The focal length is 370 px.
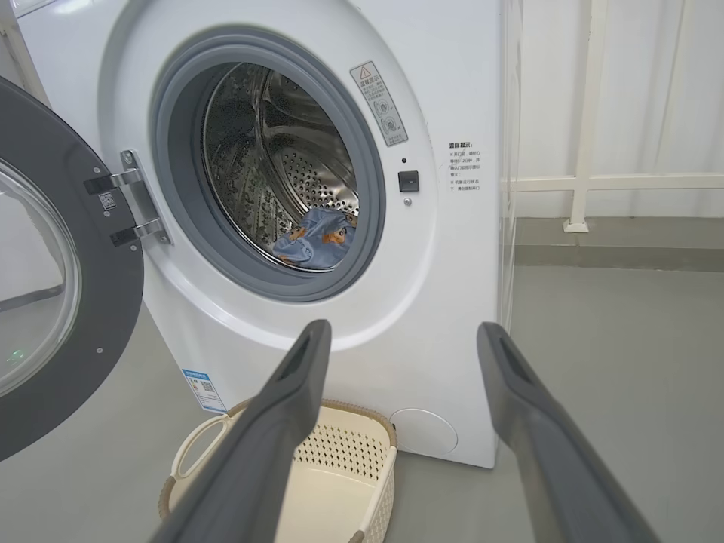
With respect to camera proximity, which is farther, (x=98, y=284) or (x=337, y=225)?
(x=337, y=225)

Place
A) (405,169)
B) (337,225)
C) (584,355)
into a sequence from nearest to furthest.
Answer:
1. (405,169)
2. (337,225)
3. (584,355)

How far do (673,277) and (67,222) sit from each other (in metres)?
1.283

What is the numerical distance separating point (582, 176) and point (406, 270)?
80.0cm

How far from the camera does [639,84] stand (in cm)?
91.0

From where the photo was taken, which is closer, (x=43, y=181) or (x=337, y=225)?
(x=43, y=181)

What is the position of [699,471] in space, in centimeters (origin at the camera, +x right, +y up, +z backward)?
(48.2, -28.8, -48.1)

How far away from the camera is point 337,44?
350 millimetres

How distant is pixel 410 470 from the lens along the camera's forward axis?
0.574 metres

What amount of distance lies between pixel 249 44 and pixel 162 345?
89.9 centimetres

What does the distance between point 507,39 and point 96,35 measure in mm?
439

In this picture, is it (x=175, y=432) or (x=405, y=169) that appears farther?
(x=175, y=432)

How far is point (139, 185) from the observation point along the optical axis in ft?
1.716

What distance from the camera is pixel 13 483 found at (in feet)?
2.290

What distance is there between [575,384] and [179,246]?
2.371 feet

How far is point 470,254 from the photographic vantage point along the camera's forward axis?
0.383 m

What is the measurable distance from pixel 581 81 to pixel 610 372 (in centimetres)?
71.8

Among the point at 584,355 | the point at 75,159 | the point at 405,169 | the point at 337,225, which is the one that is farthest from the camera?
the point at 584,355

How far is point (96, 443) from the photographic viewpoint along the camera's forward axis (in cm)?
75.6

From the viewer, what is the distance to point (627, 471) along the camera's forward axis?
1.661 feet

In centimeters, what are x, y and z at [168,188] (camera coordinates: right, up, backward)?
(-25.8, 11.2, -51.7)

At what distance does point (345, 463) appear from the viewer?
58.6 centimetres

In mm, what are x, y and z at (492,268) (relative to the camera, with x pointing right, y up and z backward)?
(136, 3, -381)
